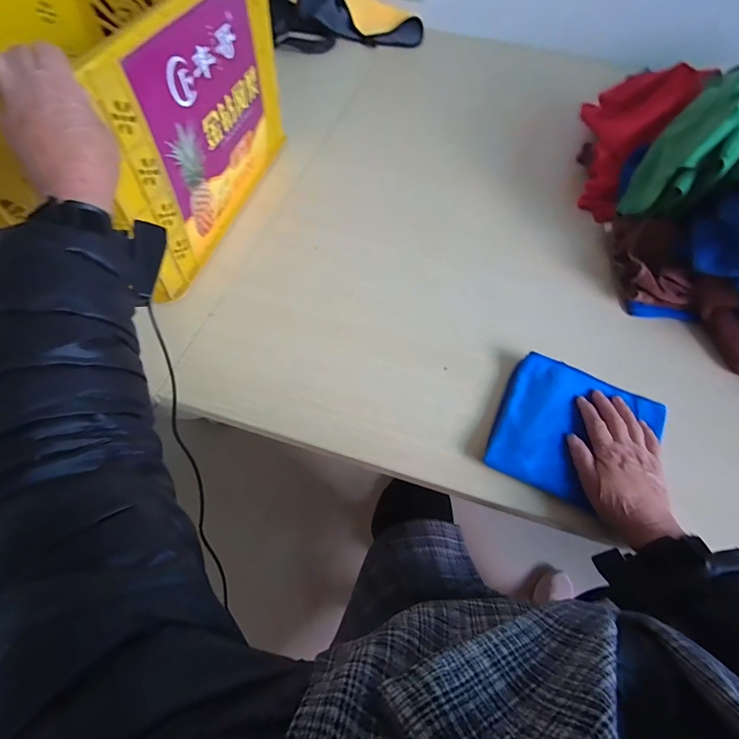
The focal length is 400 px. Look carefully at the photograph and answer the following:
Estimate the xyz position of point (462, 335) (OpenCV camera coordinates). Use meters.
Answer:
(0.133, -0.049, 0.569)

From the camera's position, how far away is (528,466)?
45.6 centimetres

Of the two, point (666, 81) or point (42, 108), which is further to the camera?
point (666, 81)

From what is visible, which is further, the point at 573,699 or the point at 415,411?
the point at 415,411

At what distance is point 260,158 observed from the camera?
72.8 centimetres

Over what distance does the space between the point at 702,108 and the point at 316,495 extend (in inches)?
44.74

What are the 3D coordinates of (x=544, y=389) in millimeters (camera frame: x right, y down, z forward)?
(218, 25, 500)

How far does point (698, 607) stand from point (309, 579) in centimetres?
94.7

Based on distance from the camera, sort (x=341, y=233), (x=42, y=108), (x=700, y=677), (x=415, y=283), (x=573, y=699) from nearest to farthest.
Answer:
1. (x=573, y=699)
2. (x=700, y=677)
3. (x=42, y=108)
4. (x=415, y=283)
5. (x=341, y=233)

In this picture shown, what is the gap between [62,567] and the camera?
17.3cm

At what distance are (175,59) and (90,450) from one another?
46.7cm

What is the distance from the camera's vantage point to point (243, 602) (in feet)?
3.267

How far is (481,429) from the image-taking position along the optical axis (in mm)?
498

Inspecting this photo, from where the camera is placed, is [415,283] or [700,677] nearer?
[700,677]

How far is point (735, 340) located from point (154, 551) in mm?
736

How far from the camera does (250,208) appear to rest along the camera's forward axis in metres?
0.705

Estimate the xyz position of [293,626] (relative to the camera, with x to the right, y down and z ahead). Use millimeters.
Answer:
(-196, 660, 1029)

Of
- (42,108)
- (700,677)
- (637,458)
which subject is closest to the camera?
(700,677)

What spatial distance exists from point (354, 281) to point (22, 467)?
0.477 meters

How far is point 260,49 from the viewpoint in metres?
0.653

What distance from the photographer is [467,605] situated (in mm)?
260

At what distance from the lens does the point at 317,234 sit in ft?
2.209

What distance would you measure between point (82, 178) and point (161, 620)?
12.98 inches
